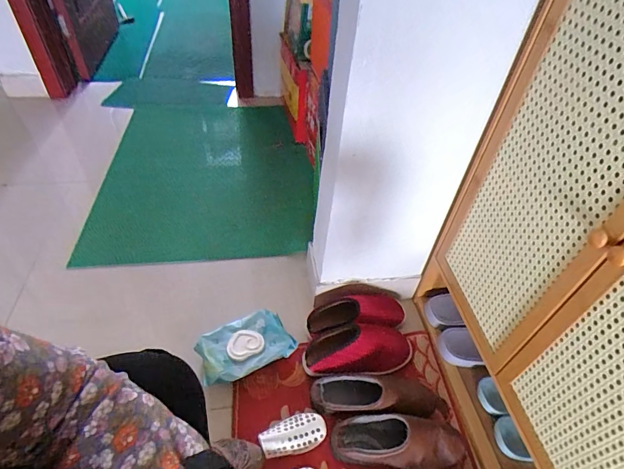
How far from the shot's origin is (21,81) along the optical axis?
1538 millimetres

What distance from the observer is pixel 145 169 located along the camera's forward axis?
4.355 feet

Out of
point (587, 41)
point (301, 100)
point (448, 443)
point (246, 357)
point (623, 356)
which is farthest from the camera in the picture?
point (301, 100)

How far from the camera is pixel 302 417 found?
0.771 metres

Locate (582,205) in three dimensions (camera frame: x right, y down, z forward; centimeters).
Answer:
(34.6, -3.7, 49.3)

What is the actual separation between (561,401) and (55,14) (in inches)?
76.53

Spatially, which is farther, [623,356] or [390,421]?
[390,421]

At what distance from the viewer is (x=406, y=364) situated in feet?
2.910

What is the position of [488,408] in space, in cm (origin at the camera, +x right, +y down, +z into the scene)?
(37.3, 36.7, 81.5)

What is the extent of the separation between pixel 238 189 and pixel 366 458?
965mm

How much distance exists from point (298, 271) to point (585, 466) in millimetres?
718

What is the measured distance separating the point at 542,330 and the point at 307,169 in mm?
1000

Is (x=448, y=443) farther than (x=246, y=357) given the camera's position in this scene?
No

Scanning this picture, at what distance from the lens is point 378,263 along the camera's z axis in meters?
0.917

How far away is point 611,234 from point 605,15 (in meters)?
0.287

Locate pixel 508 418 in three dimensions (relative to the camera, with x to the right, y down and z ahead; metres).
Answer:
(0.395, 0.370, 0.775)

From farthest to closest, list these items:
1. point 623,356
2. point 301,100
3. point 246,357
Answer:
point 301,100, point 246,357, point 623,356

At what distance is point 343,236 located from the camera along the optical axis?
0.855m

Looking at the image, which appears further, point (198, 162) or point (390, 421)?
point (198, 162)

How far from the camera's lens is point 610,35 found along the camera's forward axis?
1.653 ft

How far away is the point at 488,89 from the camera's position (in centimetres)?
67.8

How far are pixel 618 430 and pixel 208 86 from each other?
5.703ft

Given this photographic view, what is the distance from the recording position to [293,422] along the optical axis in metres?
0.766
